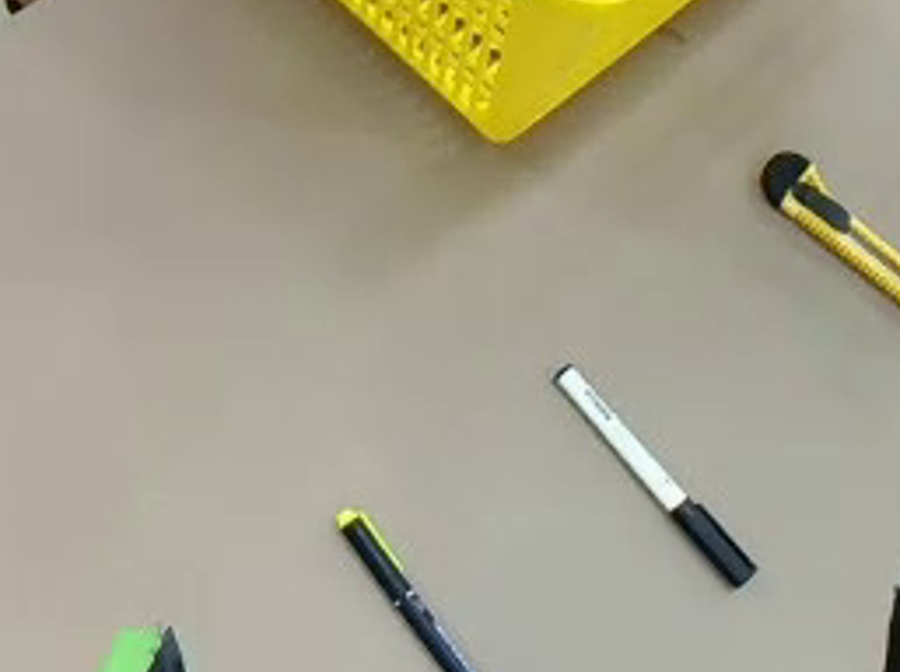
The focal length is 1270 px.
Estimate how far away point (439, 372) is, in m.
0.612
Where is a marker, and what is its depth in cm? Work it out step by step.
Location: (684, 512)
Endpoints: (560, 370), (746, 579)
Span in pixels = √((746 - 560)² + (579 - 370)²) = 280 px
Physical span ≈ 13.7 cm
Distance from the camera = focal length × physical span / span in pixels = 1270 × 13.7 / 280 = 62.1 cm
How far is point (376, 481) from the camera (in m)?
0.582
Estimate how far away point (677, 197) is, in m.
0.682
